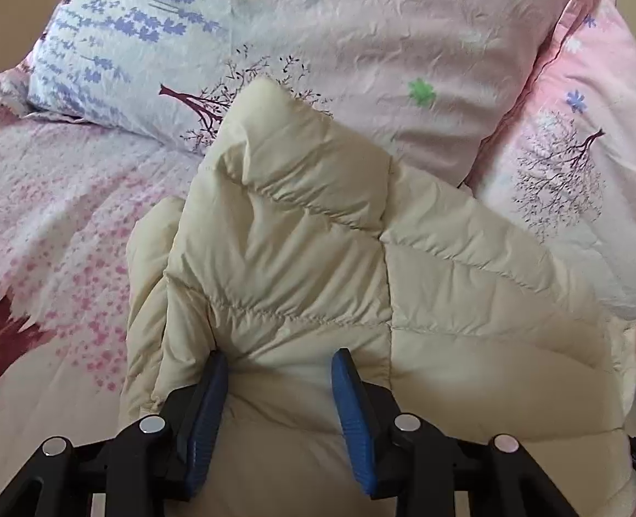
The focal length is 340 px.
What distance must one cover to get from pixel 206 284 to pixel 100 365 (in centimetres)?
6.2

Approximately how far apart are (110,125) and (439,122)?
0.245m

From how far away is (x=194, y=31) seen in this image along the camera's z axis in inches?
6.54

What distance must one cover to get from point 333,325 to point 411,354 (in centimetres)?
3.6

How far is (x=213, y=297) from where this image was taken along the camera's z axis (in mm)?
112

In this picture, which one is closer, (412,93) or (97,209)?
(97,209)

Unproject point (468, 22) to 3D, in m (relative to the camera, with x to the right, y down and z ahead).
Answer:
(0.119, -0.178, 0.192)

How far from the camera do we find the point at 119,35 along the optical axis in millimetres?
160

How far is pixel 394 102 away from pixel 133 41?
0.179 meters

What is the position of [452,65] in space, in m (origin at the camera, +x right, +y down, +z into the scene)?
(0.104, -0.144, 0.211)

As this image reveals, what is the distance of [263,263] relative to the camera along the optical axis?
0.115 m

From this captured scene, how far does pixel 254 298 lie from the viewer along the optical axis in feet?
0.374

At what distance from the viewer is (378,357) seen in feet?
0.422

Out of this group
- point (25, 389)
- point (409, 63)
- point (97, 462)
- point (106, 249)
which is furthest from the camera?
point (409, 63)

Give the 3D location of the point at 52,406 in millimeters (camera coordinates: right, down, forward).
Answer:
(-101, 57, 91)

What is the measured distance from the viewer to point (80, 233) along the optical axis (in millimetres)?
148

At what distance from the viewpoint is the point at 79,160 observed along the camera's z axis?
0.180m

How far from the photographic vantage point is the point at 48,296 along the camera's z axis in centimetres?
11.8

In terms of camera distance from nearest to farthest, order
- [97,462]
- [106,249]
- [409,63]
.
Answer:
[97,462], [106,249], [409,63]

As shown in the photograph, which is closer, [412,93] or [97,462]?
[97,462]

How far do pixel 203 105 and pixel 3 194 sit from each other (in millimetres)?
140

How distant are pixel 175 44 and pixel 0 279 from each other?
0.169m
